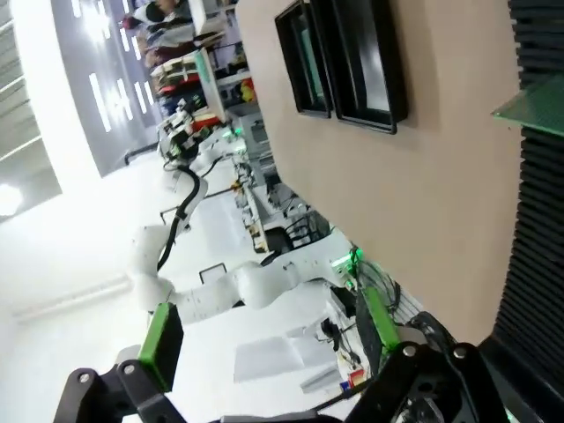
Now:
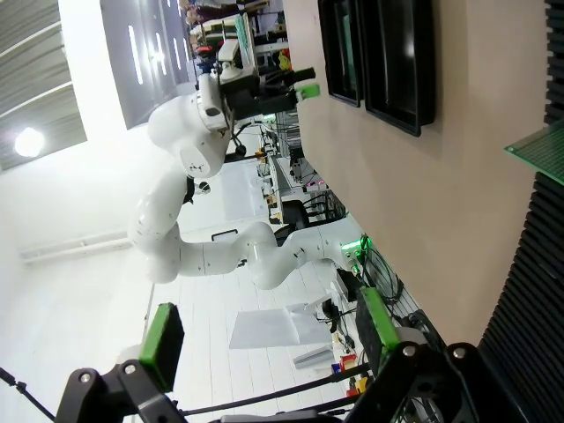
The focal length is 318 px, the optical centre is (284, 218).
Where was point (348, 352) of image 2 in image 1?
[355, 368]
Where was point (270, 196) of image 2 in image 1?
[251, 226]
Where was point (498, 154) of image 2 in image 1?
[479, 134]
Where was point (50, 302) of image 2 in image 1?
[47, 360]
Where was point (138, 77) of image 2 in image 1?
[105, 125]
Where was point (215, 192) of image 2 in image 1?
[196, 230]
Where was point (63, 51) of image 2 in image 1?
[29, 105]
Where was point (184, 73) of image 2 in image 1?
[150, 116]
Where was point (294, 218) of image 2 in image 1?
[279, 244]
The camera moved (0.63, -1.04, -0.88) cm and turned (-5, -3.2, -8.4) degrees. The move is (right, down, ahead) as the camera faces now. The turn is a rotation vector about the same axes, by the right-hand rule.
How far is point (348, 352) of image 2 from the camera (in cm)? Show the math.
Same point in image 1: (355, 368)
Lens distortion: too large to triangulate
Estimated depth ≈ 132.7 cm
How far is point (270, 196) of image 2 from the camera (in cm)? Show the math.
Same point in image 1: (251, 226)
Lens distortion: small
With the camera's turn undone = (251, 226) rotated by (5, 3.2, 8.4) degrees = (270, 195)
Parallax in y = 195 - 196 = -1 px, too small to triangulate
Estimated depth ≈ 280.1 cm
